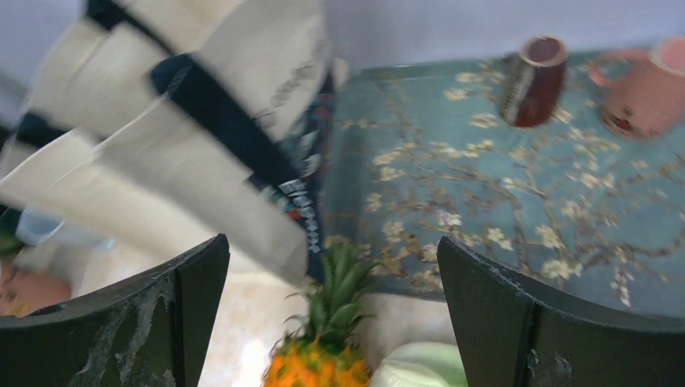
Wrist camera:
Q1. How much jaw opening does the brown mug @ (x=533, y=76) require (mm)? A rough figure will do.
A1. Approximately 53 mm.

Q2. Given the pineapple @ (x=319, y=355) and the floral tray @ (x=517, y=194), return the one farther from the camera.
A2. It's the floral tray.

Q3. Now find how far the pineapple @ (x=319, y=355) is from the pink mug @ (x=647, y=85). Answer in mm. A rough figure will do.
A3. Roughly 386 mm in a straight line.

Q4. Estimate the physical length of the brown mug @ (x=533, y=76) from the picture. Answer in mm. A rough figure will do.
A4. Around 99 mm, longest side.

